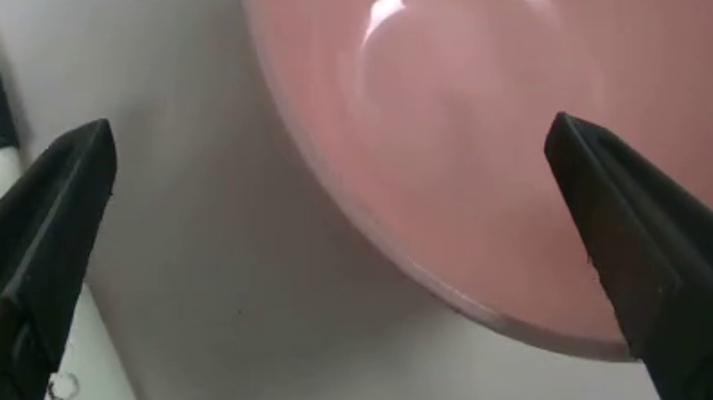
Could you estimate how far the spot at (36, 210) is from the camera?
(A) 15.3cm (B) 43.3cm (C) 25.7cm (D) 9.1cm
D
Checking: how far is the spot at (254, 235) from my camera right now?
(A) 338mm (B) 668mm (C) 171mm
C
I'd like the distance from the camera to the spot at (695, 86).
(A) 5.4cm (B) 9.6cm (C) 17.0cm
C
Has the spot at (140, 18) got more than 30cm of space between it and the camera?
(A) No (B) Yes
A
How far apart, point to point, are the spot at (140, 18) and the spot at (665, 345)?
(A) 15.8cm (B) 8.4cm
A
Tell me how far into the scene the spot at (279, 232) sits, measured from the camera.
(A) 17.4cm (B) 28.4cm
A
